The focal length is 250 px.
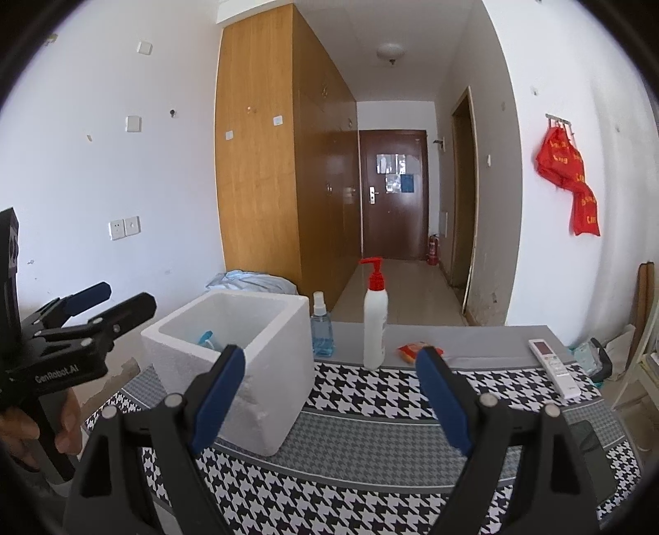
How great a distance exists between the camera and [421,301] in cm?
241.3

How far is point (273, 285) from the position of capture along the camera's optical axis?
4.824 feet

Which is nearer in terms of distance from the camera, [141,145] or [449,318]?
[141,145]

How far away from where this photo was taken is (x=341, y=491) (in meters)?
0.21

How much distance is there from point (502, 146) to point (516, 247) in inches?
25.31

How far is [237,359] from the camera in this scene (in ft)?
0.34

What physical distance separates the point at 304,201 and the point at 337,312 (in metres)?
1.14

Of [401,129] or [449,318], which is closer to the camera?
[449,318]

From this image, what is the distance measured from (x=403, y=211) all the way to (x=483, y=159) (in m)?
2.15

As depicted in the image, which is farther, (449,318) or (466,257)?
(466,257)

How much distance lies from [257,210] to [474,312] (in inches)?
70.69

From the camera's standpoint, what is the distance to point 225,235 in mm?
1616

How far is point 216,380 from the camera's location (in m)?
0.08

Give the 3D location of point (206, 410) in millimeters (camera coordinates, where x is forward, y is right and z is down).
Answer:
(71, -42, 44)

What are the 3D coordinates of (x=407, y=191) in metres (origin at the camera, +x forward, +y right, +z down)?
(3.495, 1.168, -1.325)

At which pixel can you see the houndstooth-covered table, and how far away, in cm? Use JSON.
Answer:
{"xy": [370, 485], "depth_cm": 21.9}

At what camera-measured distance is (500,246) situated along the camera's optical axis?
1.32 meters

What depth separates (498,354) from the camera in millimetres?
418
